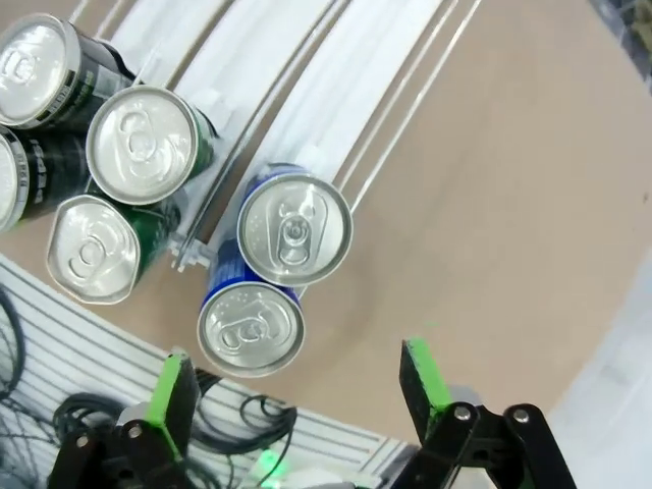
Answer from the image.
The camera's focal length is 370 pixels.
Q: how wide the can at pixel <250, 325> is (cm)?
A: Around 5.4 cm
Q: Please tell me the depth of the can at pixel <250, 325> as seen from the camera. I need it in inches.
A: Around 6.7 in
